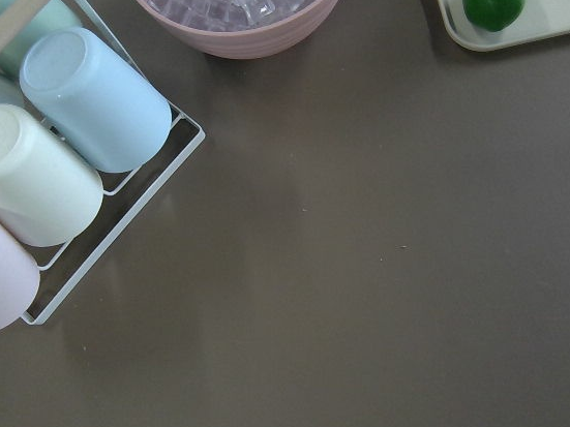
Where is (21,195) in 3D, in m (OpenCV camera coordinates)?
(-0.163, -0.011, 0.296)

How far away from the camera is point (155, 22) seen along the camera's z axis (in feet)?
1.574

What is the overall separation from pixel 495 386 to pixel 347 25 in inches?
13.45

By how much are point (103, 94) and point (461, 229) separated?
29.6 cm

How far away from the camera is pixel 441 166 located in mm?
421

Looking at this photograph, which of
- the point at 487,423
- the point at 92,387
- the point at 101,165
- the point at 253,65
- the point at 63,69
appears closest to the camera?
the point at 63,69

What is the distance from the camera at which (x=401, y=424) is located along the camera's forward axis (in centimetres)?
37.7

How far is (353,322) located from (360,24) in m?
0.276

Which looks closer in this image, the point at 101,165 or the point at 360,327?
the point at 101,165

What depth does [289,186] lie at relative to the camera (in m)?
0.429

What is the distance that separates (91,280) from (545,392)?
1.269 feet

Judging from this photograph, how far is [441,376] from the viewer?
38.2 cm

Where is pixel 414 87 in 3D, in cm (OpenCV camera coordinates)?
(11.7, -11.4, 43.9)

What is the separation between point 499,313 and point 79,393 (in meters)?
0.356

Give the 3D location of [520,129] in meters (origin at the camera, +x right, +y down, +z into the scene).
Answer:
(0.205, -0.073, 0.422)

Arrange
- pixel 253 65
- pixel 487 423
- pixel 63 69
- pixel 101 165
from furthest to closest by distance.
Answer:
pixel 253 65 → pixel 487 423 → pixel 101 165 → pixel 63 69

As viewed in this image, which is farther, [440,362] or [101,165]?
[440,362]

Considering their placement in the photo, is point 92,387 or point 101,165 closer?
point 101,165

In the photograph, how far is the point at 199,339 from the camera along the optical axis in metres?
0.406

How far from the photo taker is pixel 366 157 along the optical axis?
42.9 cm

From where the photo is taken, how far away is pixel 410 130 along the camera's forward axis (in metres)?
0.430

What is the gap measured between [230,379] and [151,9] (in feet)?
0.986

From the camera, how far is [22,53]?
0.353m
